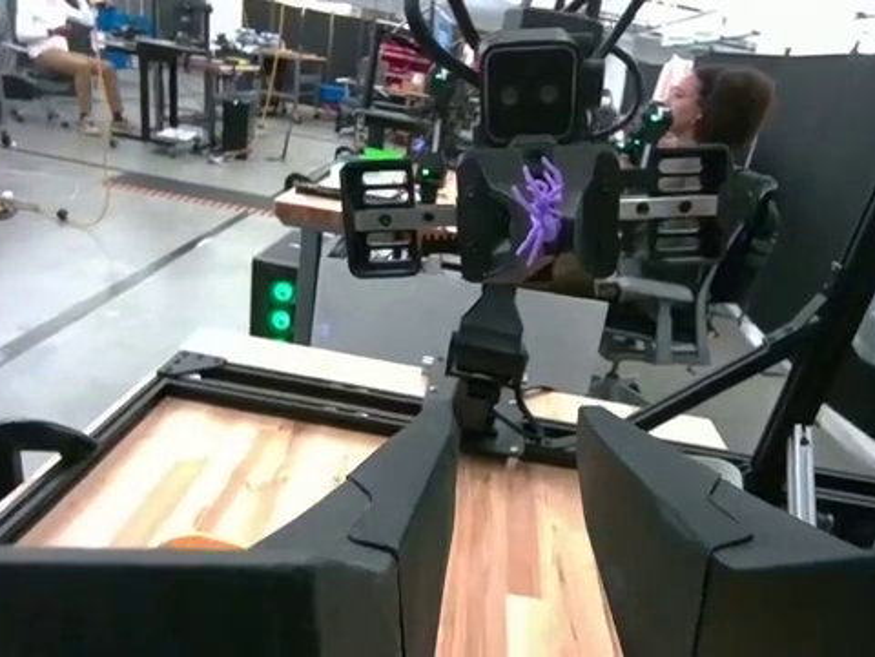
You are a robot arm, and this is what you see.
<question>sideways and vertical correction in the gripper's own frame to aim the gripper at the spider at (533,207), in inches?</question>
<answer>right by 0.5 inches / up by 0.9 inches</answer>
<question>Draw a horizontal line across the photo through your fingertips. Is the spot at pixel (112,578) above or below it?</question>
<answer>below</answer>
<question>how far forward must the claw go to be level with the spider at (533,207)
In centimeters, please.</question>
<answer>13.3 centimeters</answer>
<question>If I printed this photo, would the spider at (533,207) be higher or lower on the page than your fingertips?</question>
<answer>higher</answer>
